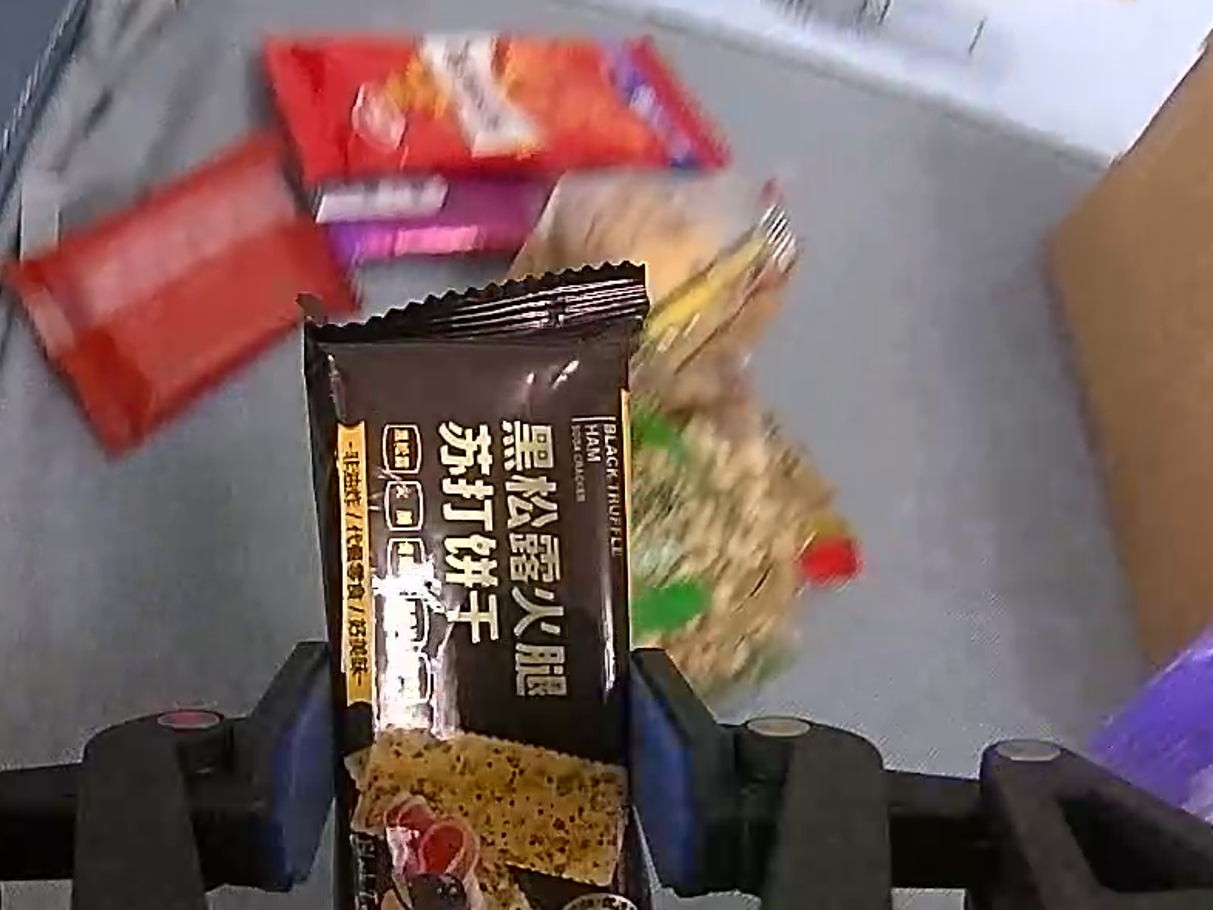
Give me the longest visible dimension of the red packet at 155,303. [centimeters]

~7.5 centimeters

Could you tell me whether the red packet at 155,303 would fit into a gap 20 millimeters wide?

no

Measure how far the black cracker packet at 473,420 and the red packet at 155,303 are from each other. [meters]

~0.150 meters

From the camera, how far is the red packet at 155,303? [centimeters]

~27.4 centimeters

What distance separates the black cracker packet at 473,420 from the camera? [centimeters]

~15.0 centimeters

